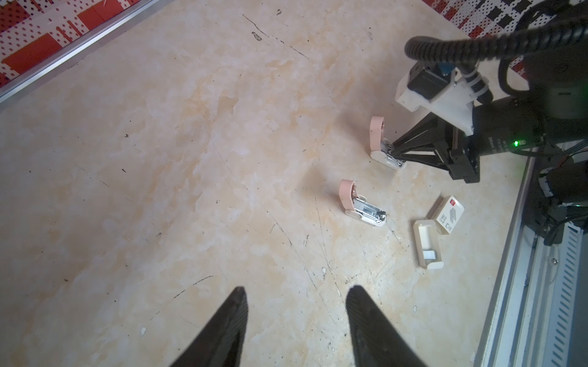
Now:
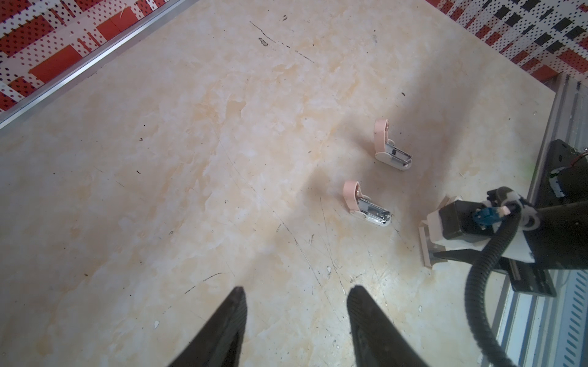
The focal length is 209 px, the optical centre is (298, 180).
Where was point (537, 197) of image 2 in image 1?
[526, 197]
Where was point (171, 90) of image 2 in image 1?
[159, 84]
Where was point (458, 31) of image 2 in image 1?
[452, 31]
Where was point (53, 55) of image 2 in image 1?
[29, 44]
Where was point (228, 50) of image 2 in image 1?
[220, 44]
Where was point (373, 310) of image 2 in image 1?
on the gripper
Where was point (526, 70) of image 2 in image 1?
[517, 71]
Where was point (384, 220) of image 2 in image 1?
[379, 220]
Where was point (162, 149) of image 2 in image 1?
[149, 146]
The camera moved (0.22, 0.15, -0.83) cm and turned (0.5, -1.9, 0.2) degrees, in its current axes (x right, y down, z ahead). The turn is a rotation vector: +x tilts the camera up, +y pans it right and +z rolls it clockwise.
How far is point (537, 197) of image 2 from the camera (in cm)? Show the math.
Match in image 1: (526, 197)
Lens distortion: small
Without the rotation = (526, 197) rotated by (-0.5, 1.9, -0.2) degrees = (542, 199)
Parallax in x = 542 - 537 = 5 px, too small to triangulate
Depth by eye ~ 38.8 cm
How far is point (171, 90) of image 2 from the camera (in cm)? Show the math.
Match in image 1: (159, 84)
Lens distortion: small
Without the rotation = (159, 84) rotated by (-0.5, 1.9, -0.2) degrees = (169, 89)
Parallax in x = 169 - 171 = -2 px, too small to triangulate
Depth by eye ~ 33.6 cm
